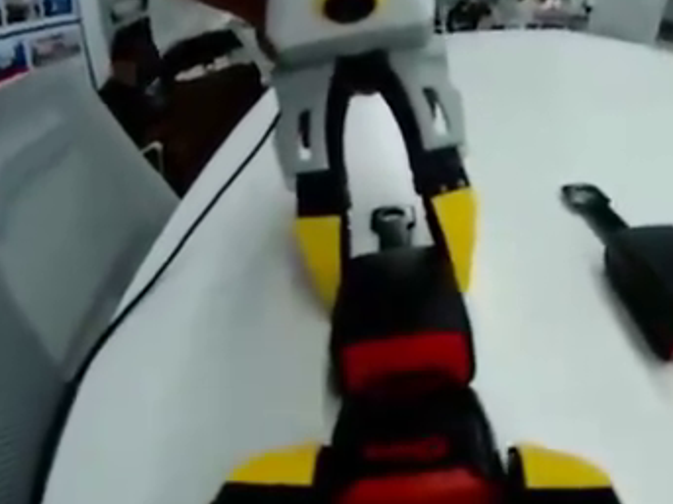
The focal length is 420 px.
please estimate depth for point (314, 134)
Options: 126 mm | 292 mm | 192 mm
192 mm

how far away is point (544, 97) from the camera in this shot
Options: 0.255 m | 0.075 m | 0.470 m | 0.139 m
0.470 m

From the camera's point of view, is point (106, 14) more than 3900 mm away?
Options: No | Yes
No

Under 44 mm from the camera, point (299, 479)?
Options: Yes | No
No

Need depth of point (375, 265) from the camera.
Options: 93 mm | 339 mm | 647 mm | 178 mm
178 mm

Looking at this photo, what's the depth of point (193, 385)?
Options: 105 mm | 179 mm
179 mm

